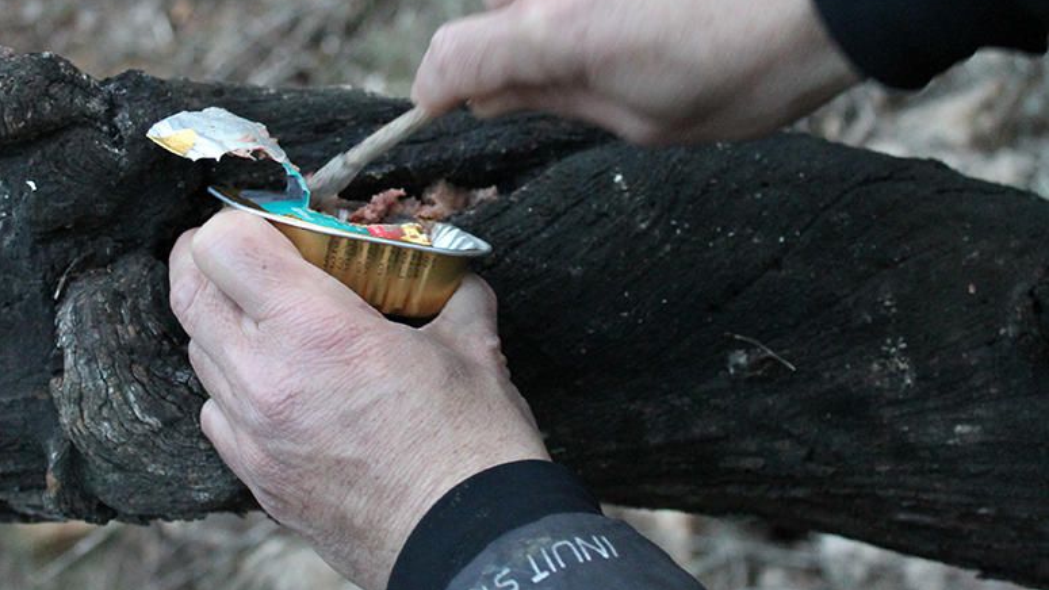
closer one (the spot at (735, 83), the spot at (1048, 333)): the spot at (735, 83)
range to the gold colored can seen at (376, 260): 0.466 m
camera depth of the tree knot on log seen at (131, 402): 0.494 m
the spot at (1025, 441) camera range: 0.529 m
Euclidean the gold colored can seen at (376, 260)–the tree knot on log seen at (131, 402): 0.083 m
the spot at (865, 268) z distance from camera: 0.536 m
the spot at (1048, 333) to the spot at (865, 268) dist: 0.054 m
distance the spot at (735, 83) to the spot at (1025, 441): 0.171 m
